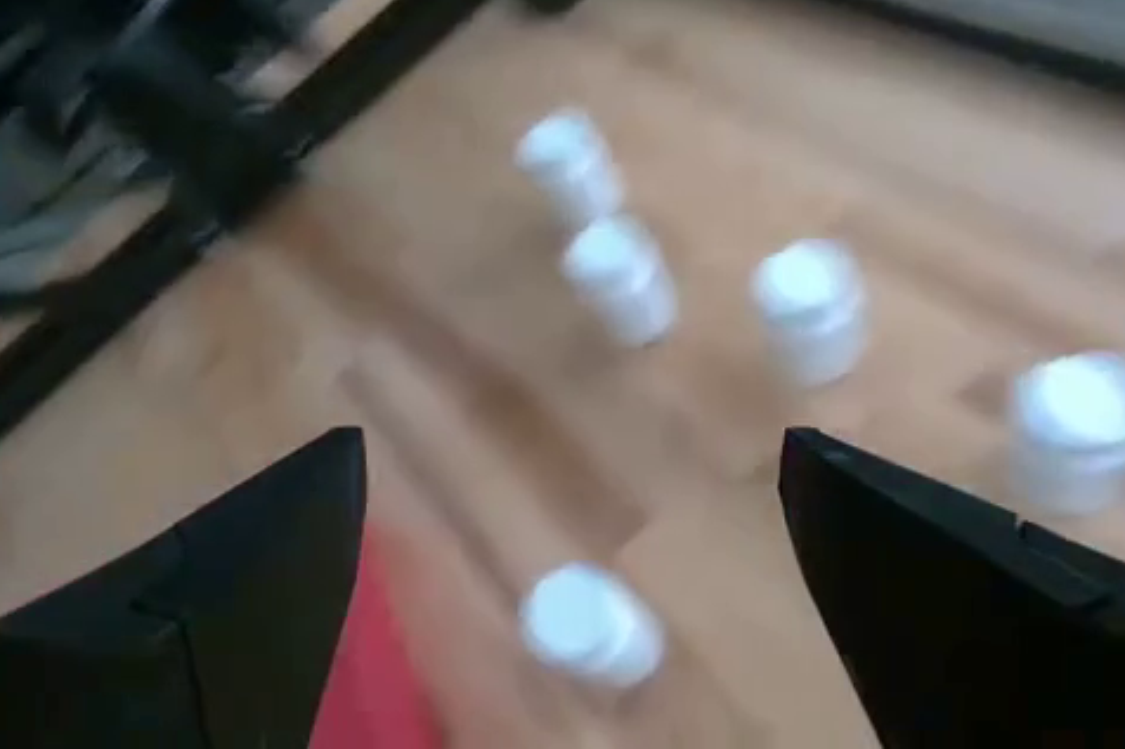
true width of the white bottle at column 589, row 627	41 mm.
